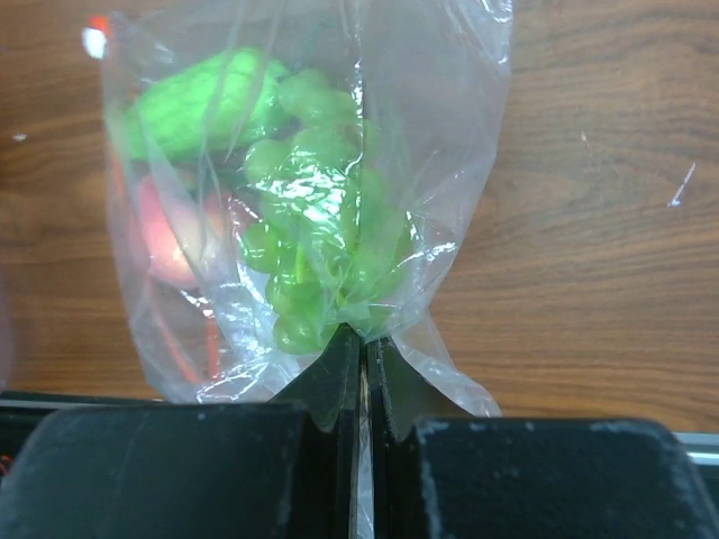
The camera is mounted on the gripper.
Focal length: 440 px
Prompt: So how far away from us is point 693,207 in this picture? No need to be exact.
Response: approx. 24cm

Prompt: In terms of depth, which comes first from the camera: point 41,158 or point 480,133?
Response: point 480,133

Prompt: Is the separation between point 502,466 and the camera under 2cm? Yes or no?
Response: no

